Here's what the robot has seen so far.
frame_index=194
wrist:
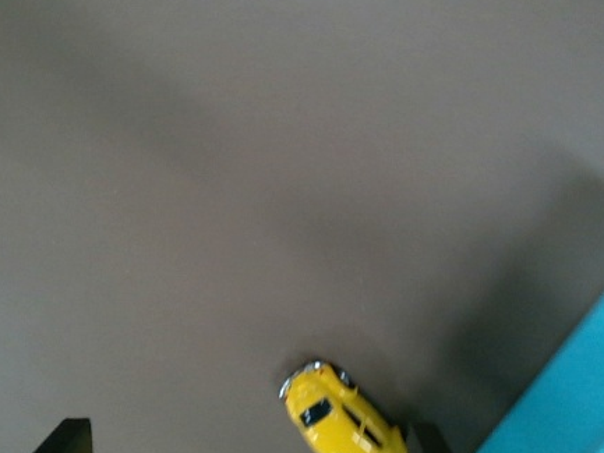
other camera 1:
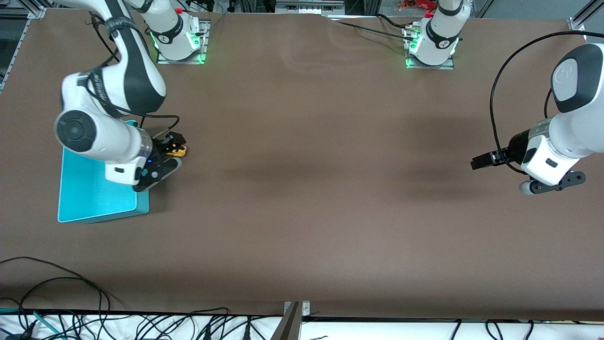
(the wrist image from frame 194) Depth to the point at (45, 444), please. 5.1 in or so.
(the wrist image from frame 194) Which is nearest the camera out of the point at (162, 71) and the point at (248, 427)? the point at (162, 71)
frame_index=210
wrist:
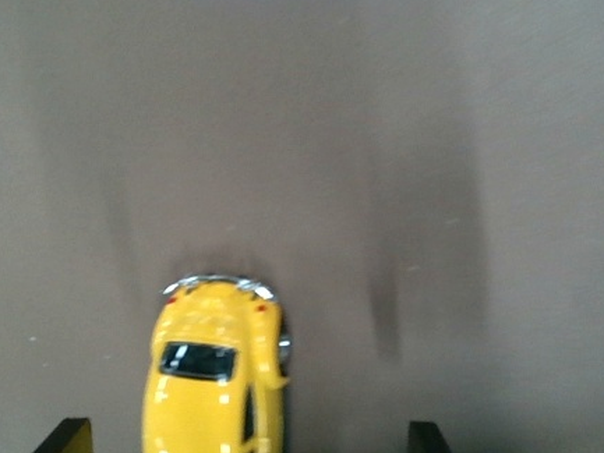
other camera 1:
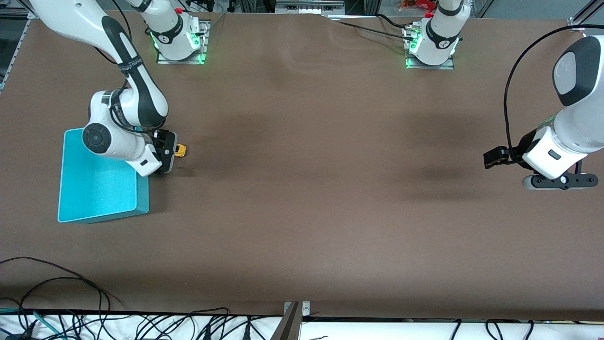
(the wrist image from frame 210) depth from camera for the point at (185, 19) About 7.3 in.
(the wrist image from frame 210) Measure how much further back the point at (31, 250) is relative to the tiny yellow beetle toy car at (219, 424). Around 1.8 in, I think.
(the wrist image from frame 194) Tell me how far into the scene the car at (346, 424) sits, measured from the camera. Somewhere near 13.9 in.
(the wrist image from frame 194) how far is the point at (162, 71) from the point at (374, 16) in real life I get 5.3 in.
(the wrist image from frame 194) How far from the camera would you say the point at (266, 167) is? About 13.8 in from the camera.
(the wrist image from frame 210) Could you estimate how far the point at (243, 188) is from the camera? Depth: 7.4 in.
